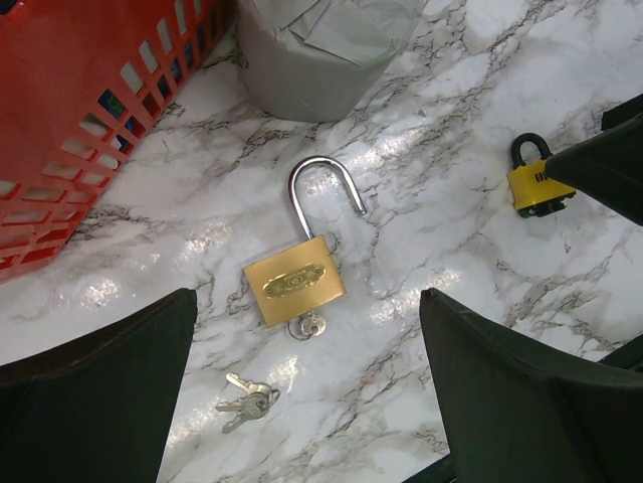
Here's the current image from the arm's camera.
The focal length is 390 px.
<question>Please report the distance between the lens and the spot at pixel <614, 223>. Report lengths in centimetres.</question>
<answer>Its depth is about 36.9 centimetres.</answer>
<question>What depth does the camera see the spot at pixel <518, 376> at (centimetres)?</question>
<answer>Somewhere near 7.3 centimetres.</answer>
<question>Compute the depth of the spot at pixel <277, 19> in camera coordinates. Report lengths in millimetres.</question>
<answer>The depth is 201 millimetres.</answer>
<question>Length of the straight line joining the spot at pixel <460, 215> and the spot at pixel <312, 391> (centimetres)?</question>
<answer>Roughly 19.4 centimetres in a straight line.</answer>
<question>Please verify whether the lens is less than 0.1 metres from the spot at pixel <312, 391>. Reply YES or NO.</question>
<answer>NO</answer>
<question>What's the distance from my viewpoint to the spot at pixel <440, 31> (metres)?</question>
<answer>Somewhere near 0.343 metres.</answer>
